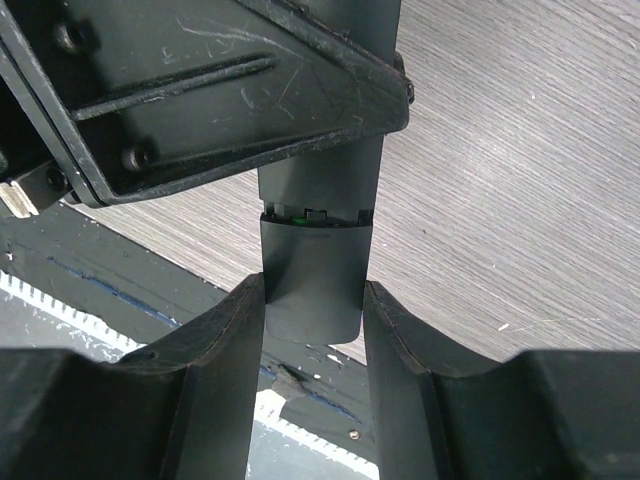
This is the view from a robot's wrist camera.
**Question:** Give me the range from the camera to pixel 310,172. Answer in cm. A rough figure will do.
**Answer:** 12 cm, roughly.

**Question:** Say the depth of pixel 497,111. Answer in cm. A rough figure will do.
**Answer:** Roughly 23 cm.

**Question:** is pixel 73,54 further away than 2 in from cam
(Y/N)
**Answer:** Y

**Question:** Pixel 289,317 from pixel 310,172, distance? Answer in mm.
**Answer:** About 59 mm, straight-line.

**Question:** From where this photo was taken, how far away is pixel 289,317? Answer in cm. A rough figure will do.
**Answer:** It's about 15 cm away.

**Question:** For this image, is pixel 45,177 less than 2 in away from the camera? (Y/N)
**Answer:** N

